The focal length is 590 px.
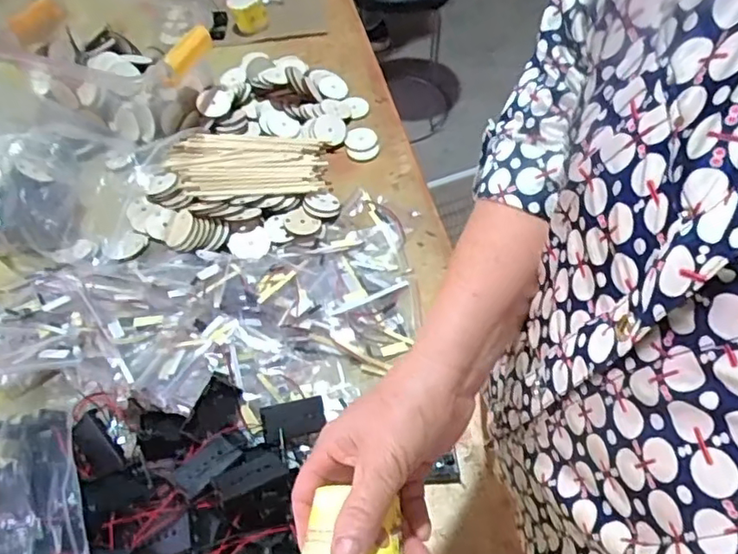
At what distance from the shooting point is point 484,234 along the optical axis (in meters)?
0.356

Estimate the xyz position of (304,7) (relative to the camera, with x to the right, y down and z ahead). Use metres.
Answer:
(-0.107, -0.444, 0.978)

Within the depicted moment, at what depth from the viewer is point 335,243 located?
0.684 metres

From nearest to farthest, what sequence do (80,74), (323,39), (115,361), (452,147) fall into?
(115,361)
(80,74)
(323,39)
(452,147)

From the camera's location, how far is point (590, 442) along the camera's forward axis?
0.267m

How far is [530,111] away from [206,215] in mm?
428

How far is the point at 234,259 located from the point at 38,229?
21.4 cm

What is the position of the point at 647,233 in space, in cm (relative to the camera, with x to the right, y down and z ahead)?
(10.4, -1.6, 22.1)

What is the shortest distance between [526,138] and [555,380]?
0.494 feet

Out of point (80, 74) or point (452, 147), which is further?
point (452, 147)

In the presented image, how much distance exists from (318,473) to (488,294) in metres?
0.142

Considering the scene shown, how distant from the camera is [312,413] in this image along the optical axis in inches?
21.02

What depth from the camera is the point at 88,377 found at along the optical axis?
0.541m

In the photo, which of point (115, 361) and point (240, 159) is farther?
point (240, 159)

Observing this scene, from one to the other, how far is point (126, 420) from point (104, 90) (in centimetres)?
42.5

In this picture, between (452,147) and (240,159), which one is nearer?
(240,159)

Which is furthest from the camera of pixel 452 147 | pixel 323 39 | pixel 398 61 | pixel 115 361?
pixel 398 61

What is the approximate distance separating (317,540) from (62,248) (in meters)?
0.503

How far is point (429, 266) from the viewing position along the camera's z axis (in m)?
0.679

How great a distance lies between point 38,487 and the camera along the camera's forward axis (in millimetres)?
474

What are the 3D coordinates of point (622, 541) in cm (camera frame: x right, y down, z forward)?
(10.5, 10.9, 24.6)

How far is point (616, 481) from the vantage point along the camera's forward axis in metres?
0.249

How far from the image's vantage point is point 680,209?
0.651 ft
